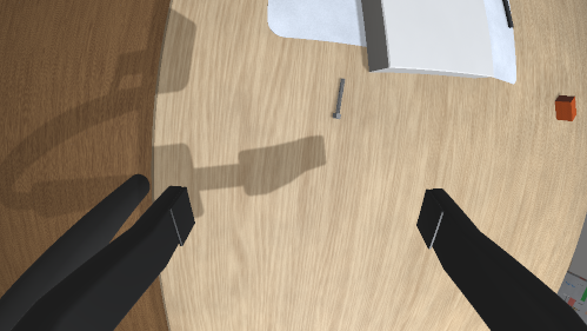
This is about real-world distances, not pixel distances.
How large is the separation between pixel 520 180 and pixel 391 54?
0.254m

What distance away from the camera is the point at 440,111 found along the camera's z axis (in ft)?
0.594

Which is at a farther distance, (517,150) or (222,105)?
(517,150)

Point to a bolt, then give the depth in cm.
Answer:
(339, 100), 15.3 cm

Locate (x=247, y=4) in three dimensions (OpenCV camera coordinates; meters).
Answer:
(-0.027, -0.091, 0.131)

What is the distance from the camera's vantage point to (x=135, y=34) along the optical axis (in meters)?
0.785

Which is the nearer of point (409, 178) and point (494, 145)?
point (409, 178)

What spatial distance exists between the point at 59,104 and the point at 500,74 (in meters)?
1.248

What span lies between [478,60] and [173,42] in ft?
0.676

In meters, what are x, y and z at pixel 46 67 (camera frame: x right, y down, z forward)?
(-0.985, -0.381, 0.689)

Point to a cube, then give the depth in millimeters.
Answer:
(565, 107), 233 millimeters

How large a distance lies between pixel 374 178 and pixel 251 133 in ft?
0.285

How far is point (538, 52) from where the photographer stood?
0.219 meters

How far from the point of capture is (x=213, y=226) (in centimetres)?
15.0

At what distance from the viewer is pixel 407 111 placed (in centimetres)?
17.2

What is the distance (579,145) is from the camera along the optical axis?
1.035 feet

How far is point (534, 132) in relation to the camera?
0.772 ft

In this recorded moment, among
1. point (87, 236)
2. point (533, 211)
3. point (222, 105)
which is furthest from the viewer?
point (87, 236)

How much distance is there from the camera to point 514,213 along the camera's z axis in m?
0.247
